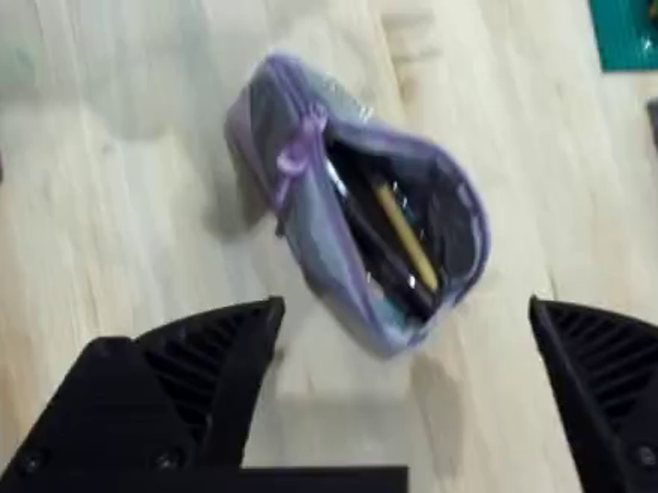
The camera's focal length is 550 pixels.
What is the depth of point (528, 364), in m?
0.44
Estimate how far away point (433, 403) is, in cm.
42.0
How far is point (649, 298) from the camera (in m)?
0.48
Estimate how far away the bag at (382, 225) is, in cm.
38.4
